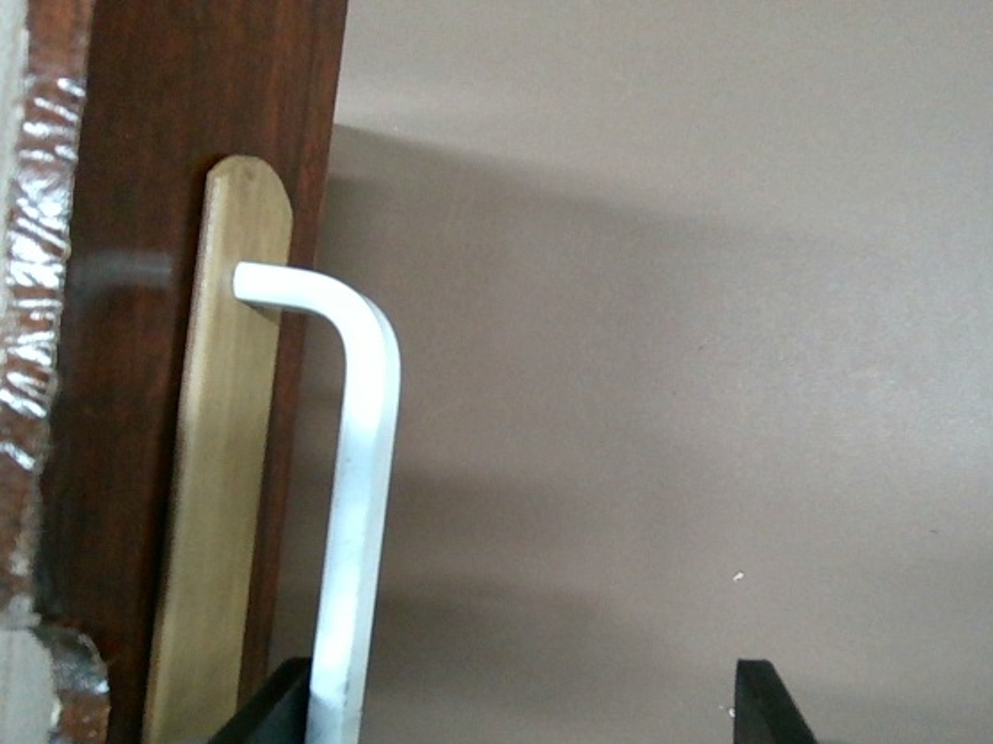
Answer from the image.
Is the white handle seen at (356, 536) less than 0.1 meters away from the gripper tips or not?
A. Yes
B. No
A. Yes
